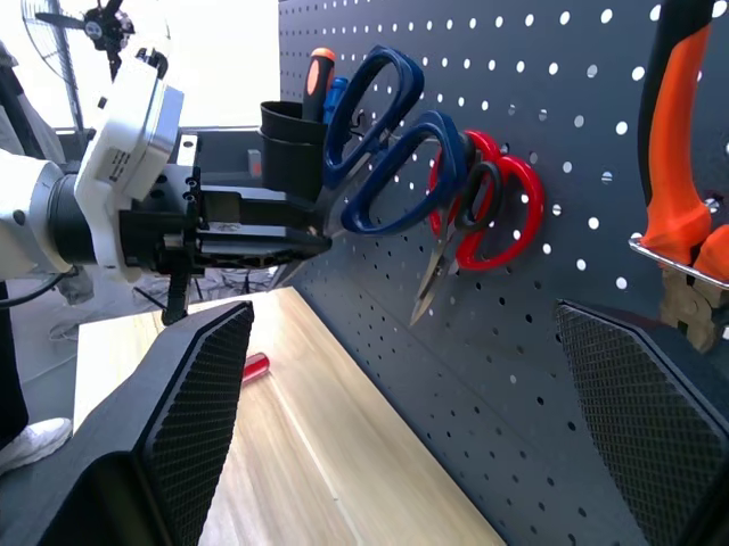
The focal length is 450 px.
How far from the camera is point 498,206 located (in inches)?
10.17

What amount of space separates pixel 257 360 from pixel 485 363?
0.853ft

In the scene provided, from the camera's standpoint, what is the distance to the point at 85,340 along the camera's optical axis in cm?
52.9

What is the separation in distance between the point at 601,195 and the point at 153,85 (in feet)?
0.686

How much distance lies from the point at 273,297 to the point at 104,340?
0.706 feet

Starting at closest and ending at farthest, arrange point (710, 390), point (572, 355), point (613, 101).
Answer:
point (710, 390), point (572, 355), point (613, 101)

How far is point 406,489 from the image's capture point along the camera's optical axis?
35.6 centimetres

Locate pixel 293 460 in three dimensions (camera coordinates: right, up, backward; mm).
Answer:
(-57, -156, -378)

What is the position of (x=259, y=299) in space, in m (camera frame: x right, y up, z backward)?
(-0.140, -0.033, -0.623)

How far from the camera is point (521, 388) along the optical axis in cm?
28.4

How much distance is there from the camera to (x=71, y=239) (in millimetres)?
233

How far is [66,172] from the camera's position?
0.823 ft

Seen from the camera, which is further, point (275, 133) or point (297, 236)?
point (275, 133)

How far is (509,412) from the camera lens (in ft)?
0.982

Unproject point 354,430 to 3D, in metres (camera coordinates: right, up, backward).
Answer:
(-0.005, -0.141, -0.409)

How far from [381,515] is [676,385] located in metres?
0.315

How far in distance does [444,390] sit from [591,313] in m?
0.292

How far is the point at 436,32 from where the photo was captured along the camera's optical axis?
29.4cm

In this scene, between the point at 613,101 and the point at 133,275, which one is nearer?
the point at 613,101

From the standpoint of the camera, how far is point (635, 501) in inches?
2.96

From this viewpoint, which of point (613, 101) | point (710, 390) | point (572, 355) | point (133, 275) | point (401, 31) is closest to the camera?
point (710, 390)

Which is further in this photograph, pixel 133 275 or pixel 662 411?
pixel 133 275

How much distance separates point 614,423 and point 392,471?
1.050ft
